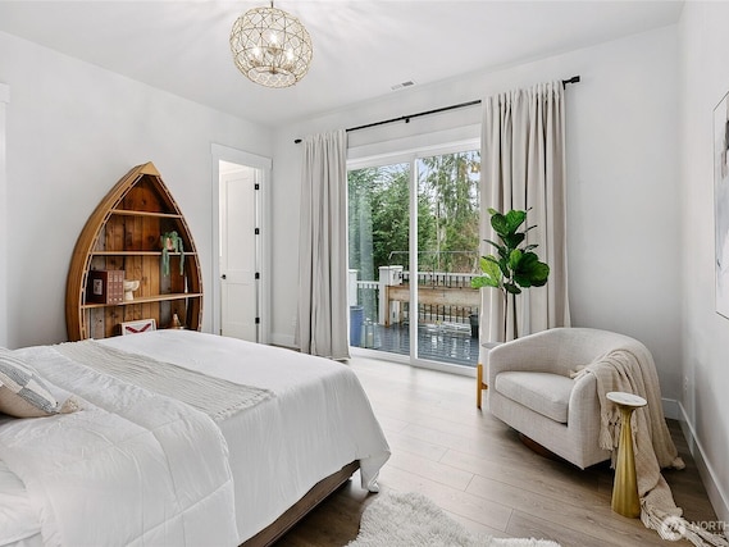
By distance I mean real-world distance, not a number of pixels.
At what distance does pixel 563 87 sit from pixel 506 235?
1.34 meters

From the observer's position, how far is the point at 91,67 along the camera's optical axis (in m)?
3.43

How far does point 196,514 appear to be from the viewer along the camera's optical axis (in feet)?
3.76

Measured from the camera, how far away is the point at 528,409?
236 centimetres

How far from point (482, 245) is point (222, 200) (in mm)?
3637

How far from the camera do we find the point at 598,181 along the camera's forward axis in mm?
3117

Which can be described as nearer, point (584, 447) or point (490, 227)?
point (584, 447)

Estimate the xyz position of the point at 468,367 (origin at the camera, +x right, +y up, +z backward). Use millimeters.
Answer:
(1038, -934, -3910)

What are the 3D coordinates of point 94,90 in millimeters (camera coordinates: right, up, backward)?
(-2360, 1601, -3460)

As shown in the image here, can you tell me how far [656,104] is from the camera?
2.89m

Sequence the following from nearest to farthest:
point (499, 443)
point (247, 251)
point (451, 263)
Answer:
1. point (499, 443)
2. point (451, 263)
3. point (247, 251)

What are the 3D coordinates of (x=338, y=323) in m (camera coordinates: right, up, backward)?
(-0.29, -0.57, -4.45)

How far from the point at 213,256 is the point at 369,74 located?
2.55 m

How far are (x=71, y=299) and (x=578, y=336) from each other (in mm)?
3878

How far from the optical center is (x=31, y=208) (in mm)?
3115

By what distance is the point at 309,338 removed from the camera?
15.3 feet

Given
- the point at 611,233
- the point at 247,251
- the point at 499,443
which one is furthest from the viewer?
the point at 247,251

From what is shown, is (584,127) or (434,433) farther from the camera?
(584,127)

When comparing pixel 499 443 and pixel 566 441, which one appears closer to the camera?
pixel 566 441

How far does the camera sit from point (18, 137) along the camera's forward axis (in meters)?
3.03

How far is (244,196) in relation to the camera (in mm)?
5175

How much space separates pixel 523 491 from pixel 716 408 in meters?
1.00

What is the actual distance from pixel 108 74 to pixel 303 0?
6.98 ft
